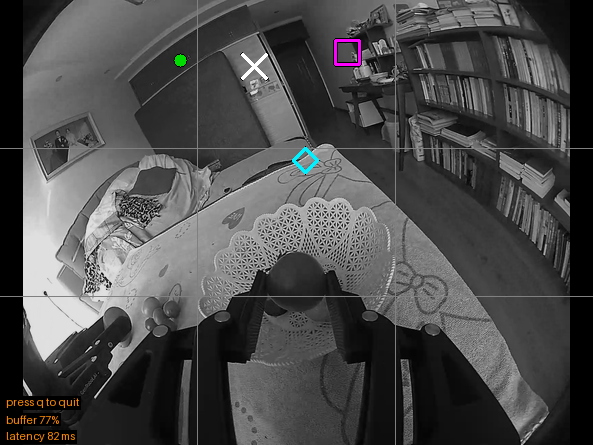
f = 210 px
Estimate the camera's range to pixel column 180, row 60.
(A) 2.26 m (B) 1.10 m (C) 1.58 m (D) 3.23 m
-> A
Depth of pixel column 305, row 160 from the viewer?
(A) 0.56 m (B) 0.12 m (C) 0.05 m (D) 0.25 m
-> A
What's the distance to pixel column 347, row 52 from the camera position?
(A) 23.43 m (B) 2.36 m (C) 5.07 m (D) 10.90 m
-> B
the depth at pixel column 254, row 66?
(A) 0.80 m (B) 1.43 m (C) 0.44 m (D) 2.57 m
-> D
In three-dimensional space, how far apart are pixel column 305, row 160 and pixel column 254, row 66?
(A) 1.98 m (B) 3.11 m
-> B
